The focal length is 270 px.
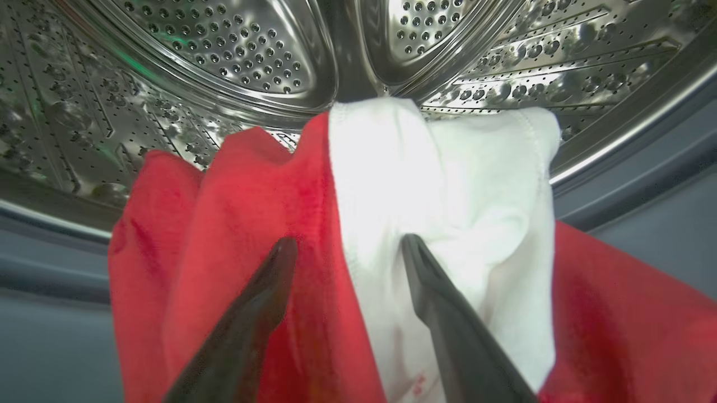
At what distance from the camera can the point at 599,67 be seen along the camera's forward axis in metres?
0.237

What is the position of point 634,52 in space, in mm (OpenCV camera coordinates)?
(222, -133, 209)

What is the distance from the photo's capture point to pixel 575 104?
0.258 metres

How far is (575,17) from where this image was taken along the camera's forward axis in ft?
0.805

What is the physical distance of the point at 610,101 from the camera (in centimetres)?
23.0

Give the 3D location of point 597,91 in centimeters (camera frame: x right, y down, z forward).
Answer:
(21.6, -11.3, 24.0)

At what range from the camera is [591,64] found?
0.796ft

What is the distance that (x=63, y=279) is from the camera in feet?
0.398

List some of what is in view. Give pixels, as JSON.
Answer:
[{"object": "steel drum", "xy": [224, 62]}, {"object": "grey gasket", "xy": [645, 185]}]

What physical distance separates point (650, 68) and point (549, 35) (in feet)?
0.342

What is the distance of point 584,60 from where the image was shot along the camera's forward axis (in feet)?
0.810

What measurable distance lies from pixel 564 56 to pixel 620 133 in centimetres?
11.0

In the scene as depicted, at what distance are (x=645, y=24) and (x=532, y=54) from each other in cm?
9.9

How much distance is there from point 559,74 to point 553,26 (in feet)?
0.160

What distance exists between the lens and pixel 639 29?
0.203m
